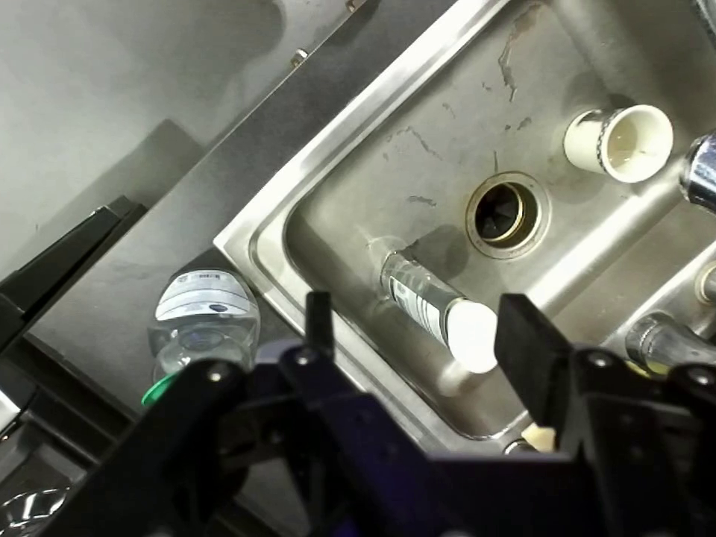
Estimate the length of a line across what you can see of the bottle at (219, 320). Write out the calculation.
True size: about 8.6 cm
Endpoints: (148, 329), (259, 315)
Apparent size = sqrt((259 - 148)^2 + (329 - 315)^2) = 112 px
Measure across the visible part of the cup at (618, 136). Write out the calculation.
True size: about 8.1 cm
Endpoints: (615, 109), (623, 182)
Apparent size = sqrt((623 - 615)^2 + (182 - 109)^2) = 73 px
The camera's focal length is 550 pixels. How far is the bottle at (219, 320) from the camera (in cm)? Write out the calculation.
Depth = focal length * true size / apparent size = 550 * 8.6 / 112 = 42.2 cm
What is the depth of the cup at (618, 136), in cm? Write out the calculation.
Depth = focal length * true size / apparent size = 550 * 8.1 / 73 = 61.0 cm
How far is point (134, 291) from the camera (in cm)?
53.5
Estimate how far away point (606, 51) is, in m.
0.65
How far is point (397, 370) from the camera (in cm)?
61.0
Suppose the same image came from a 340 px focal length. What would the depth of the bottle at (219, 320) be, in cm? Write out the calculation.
Depth = focal length * true size / apparent size = 340 * 8.6 / 112 = 26.1 cm
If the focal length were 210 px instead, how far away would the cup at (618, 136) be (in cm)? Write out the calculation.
Depth = focal length * true size / apparent size = 210 * 8.1 / 73 = 23.3 cm
